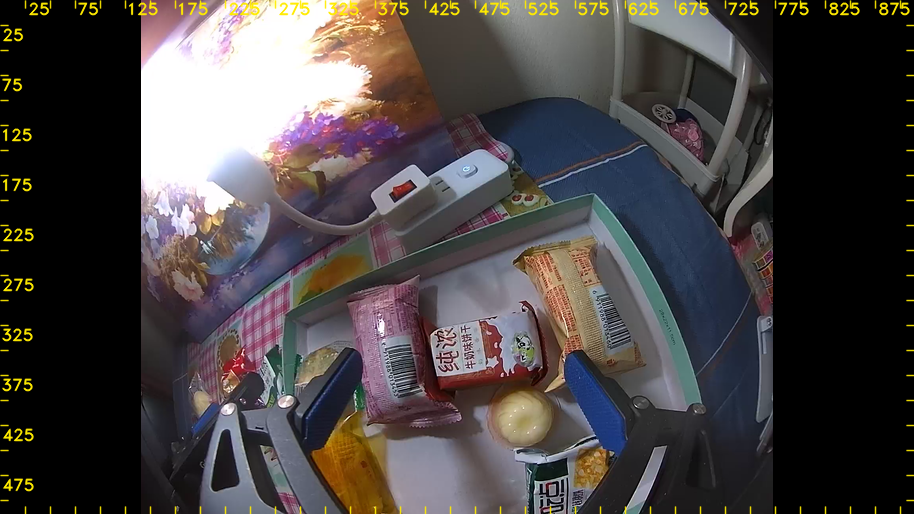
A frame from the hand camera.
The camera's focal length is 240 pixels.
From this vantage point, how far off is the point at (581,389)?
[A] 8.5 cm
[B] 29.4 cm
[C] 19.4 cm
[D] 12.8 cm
A

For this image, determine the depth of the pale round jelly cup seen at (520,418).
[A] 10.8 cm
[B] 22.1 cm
A

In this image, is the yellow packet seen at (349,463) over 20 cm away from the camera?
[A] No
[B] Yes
A

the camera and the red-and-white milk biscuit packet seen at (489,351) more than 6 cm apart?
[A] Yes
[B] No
A

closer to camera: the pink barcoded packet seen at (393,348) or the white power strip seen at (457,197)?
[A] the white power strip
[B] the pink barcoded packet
B

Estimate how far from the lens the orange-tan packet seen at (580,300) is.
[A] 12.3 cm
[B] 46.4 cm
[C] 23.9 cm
A

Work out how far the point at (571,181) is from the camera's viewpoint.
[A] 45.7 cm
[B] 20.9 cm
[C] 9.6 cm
B

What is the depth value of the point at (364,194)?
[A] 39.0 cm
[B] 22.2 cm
B

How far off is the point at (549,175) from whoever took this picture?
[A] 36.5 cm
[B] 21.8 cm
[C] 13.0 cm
B

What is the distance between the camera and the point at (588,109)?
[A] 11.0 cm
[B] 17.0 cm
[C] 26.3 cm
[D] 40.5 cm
C

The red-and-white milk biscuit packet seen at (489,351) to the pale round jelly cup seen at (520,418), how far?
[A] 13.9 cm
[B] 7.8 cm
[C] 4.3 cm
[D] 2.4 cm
C

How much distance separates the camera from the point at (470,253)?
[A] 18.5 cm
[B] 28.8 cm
A

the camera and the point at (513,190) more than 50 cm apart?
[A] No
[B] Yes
A

